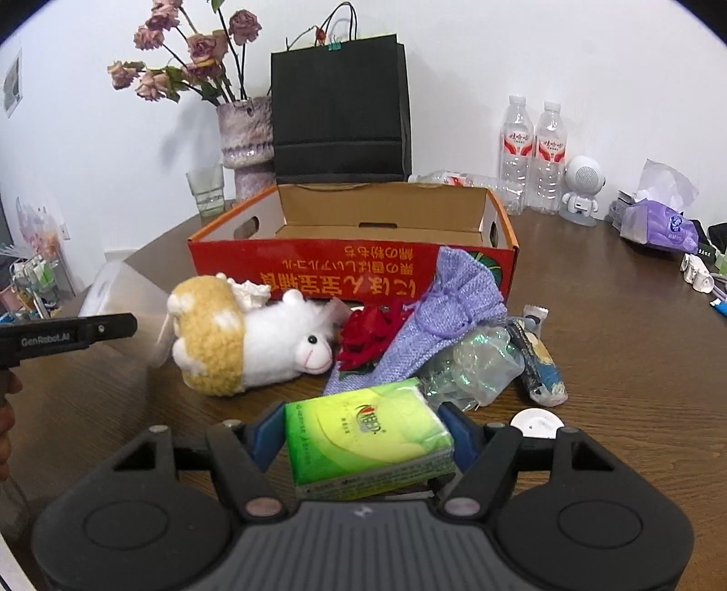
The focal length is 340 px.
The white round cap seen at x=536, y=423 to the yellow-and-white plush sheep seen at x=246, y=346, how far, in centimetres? roughly 20.1 cm
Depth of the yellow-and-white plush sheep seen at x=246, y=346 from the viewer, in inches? roughly 8.6 in
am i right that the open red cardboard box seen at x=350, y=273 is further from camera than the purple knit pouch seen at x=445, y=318 yes
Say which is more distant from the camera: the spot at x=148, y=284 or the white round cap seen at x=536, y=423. the spot at x=148, y=284
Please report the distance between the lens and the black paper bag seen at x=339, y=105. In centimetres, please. roughly 51.1 cm
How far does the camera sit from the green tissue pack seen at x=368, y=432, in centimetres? roughly 12.1 cm
